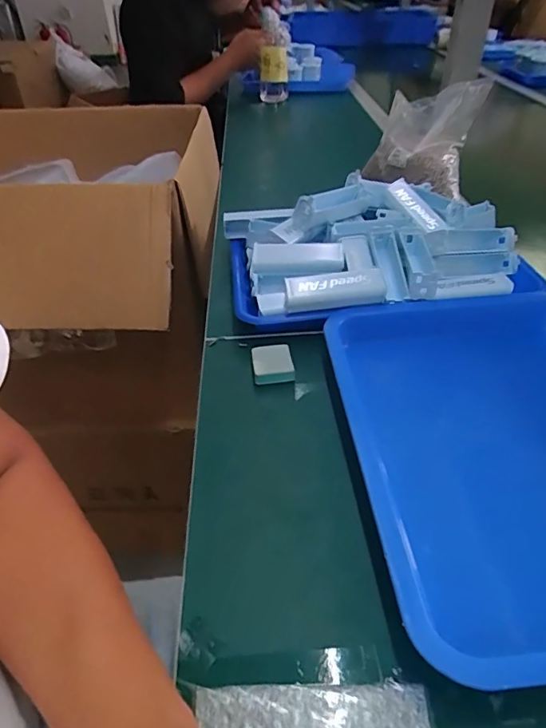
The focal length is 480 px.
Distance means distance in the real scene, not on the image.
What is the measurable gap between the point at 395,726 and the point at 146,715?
12.8 cm

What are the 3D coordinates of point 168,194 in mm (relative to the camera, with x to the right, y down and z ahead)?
(-129, -209, 594)

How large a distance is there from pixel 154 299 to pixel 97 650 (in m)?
0.404

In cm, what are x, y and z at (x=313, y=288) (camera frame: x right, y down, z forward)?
(4.2, -7.8, 50.2)

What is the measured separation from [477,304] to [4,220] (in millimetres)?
562

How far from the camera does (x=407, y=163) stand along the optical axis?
741 mm

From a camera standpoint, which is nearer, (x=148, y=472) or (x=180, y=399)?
(x=180, y=399)

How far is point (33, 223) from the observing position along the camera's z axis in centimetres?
60.1

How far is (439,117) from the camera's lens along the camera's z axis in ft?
2.529

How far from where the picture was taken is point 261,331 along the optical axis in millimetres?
517

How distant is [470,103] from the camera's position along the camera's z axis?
28.03 inches

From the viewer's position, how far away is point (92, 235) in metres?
0.595

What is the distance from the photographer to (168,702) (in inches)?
9.45

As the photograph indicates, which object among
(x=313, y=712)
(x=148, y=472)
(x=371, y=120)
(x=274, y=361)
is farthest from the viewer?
(x=371, y=120)

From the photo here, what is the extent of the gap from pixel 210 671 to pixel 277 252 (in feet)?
1.396

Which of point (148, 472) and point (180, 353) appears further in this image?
point (148, 472)

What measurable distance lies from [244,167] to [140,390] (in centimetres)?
85.7

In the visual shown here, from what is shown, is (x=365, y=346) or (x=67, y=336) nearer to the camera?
(x=365, y=346)

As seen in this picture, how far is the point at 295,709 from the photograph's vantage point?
0.260 meters

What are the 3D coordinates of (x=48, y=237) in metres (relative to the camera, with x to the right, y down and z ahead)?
(-0.279, -0.157, 0.599)

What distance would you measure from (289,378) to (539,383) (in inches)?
9.40

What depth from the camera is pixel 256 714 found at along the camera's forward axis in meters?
0.259

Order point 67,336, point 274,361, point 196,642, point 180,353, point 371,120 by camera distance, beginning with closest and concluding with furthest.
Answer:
point 196,642, point 274,361, point 67,336, point 180,353, point 371,120
